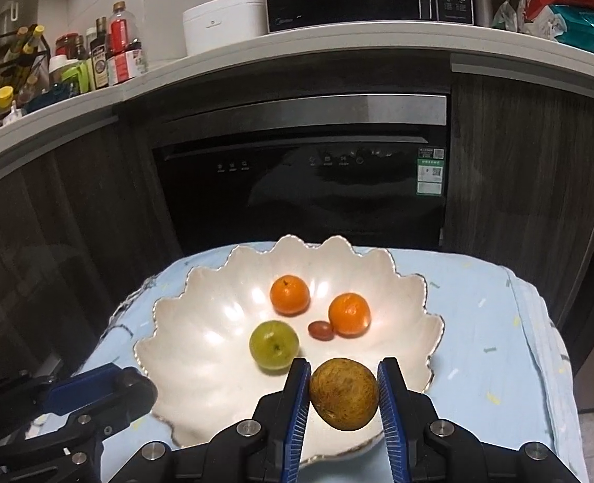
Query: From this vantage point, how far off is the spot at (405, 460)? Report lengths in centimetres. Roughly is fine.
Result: 6 cm from the camera.
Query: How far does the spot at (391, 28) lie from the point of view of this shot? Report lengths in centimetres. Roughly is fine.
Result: I'd estimate 37 cm.
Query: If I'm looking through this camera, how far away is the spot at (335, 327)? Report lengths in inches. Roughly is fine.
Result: 13 in, roughly.
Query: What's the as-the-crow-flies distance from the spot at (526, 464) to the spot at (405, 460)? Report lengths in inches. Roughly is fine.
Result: My estimate is 1 in.
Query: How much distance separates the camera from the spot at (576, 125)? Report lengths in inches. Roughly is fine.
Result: Roughly 14 in.
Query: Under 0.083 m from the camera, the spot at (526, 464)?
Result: yes
